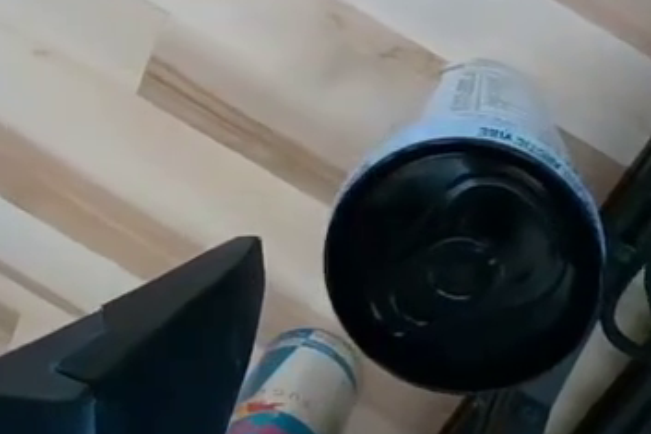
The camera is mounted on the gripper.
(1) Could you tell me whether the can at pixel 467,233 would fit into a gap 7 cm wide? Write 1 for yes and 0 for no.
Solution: 1
